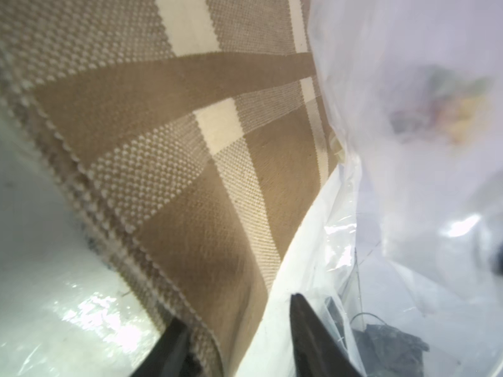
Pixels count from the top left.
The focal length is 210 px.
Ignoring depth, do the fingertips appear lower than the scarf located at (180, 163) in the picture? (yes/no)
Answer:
Yes
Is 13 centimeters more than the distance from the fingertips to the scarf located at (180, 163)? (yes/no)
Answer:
Yes
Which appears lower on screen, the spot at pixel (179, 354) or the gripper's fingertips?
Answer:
The spot at pixel (179, 354)
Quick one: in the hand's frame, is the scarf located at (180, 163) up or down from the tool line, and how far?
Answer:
Up: 5.6 centimeters
